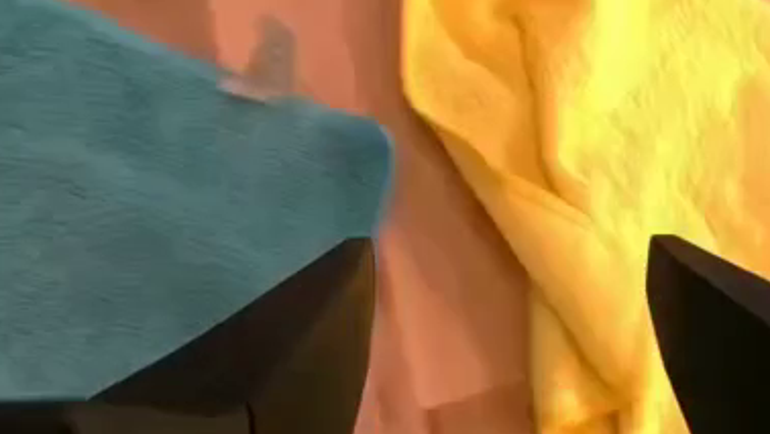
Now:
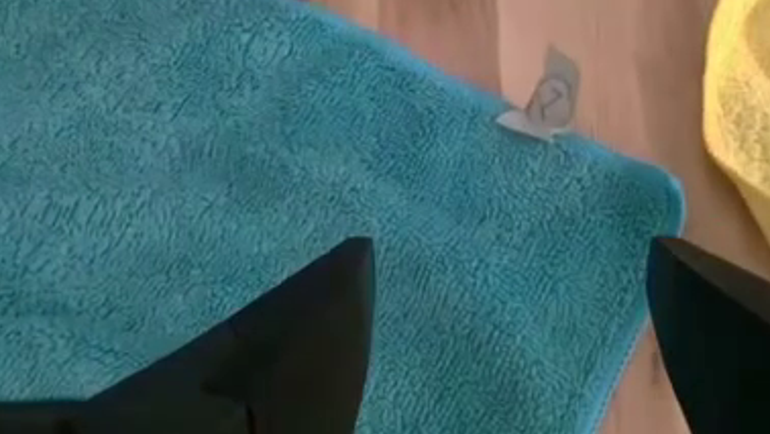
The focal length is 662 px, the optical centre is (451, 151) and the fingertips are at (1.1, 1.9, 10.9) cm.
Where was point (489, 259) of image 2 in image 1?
[227, 218]
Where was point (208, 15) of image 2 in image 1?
out of view
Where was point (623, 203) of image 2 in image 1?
[344, 154]
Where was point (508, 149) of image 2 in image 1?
[232, 114]
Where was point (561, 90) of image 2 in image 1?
[279, 55]
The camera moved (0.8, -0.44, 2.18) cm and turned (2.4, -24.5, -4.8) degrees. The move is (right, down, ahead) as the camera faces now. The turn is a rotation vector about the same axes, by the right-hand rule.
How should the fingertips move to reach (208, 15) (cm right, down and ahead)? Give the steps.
Match in image 1: out of view, so can't triangulate
Depth ~ 24.2 cm
Right of the camera = (x - centre x) * depth / focal length = (208 - 451) * 24.2 / 662 = -8.9 cm
Down from the camera = (y - centre y) * depth / focal length = (15 - 151) * 24.2 / 662 = -5.0 cm
Offset = (right, down, depth) - fingertips = (-8.9, -5.0, 24.2) - (1.1, 1.9, 10.9) = (-10.0, -6.9, 13.3) cm
Between the fingers? no
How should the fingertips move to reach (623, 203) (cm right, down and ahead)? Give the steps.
Match in image 1: (344, 154)
Lens distortion: small, but the shift is too small to rely on once the turn is undone
Depth ~ 20.7 cm
Right of the camera = (x - centre x) * depth / focal length = (623 - 451) * 20.7 / 662 = 5.4 cm
Down from the camera = (y - centre y) * depth / focal length = (203 - 151) * 20.7 / 662 = 1.6 cm
Offset = (right, down, depth) - fingertips = (5.4, 1.6, 20.7) - (1.1, 1.9, 10.9) = (4.3, -0.3, 9.8) cm
Between the fingers? no
